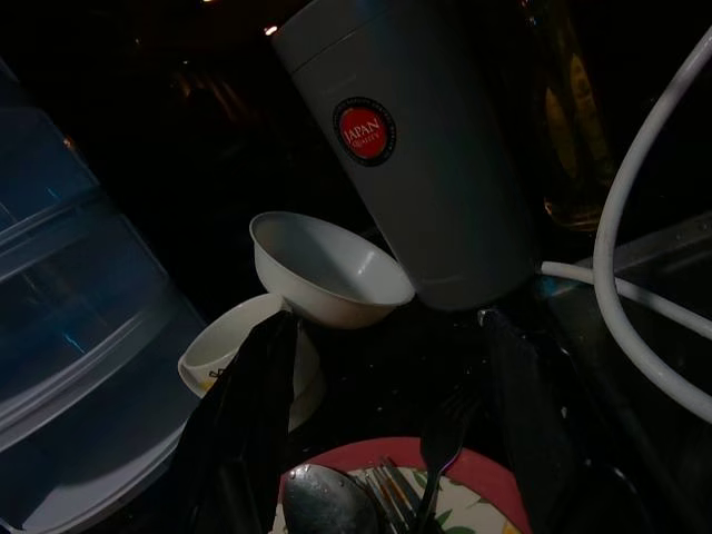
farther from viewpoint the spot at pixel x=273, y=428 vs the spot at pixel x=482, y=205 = The spot at pixel x=482, y=205
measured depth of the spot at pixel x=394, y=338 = 37.1cm
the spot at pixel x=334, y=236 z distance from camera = 45.8cm
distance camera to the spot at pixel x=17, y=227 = 31.4cm
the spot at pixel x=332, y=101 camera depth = 29.9cm
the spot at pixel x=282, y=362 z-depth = 9.6cm
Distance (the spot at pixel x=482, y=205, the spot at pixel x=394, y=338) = 12.9cm
